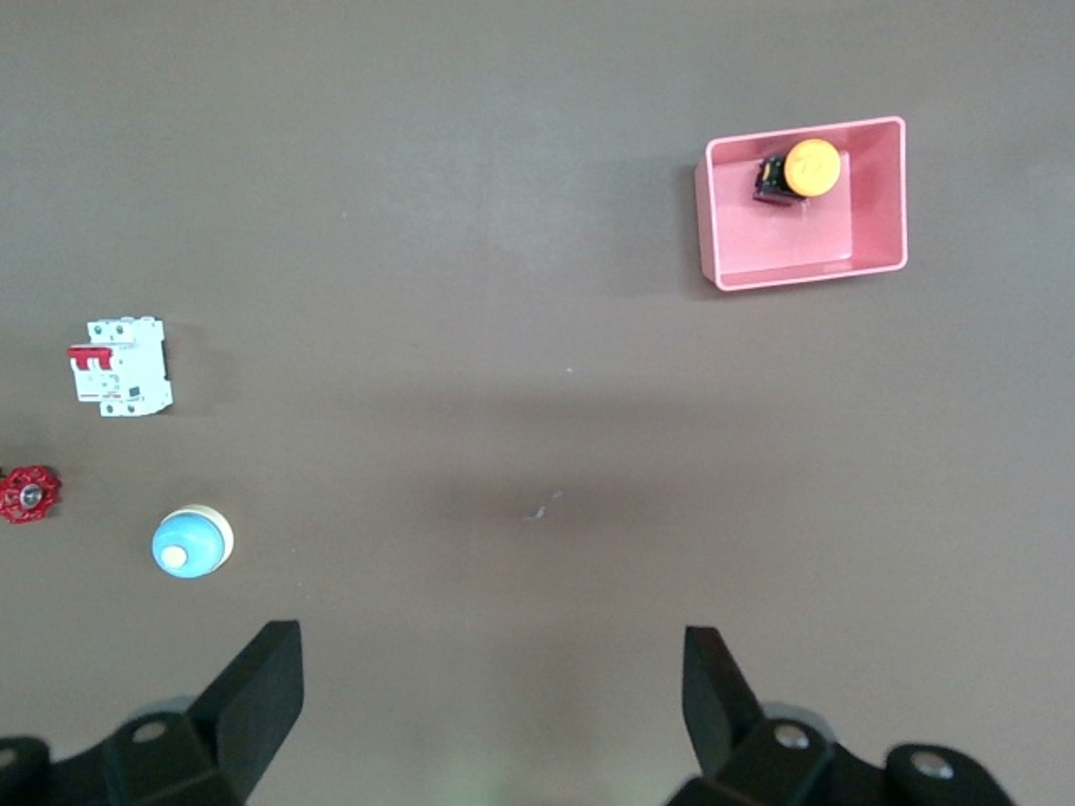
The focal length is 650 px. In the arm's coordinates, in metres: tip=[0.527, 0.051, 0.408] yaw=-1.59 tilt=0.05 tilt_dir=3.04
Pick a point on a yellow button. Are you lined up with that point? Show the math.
Yellow button: pixel (812, 163)
Going straight down, the gripper lands at: (526, 394)
Offset right in the picture ~ 0.206 m
Offset up in the picture ~ 0.176 m
Picture right, in the arm's axes = (cos(yaw), sin(yaw)) = (cos(-1.59), sin(-1.59)) = (-0.019, -1.000)
Picture up, in the arm's axes = (-sin(yaw), cos(yaw)) = (1.000, -0.019)
Move = offset right * picture right + offset up * picture up = 0.206 * (-0.019, -1.000) + 0.176 * (1.000, -0.019) = (0.172, -0.209) m
New position = tip + move = (0.527, 0.051) + (0.172, -0.209) = (0.699, -0.158) m
Distance to move = sqrt(0.172**2 + (-0.209)**2) = 0.271 m
Lined up (within 0.02 m)? 0.271 >= 0.02, so no
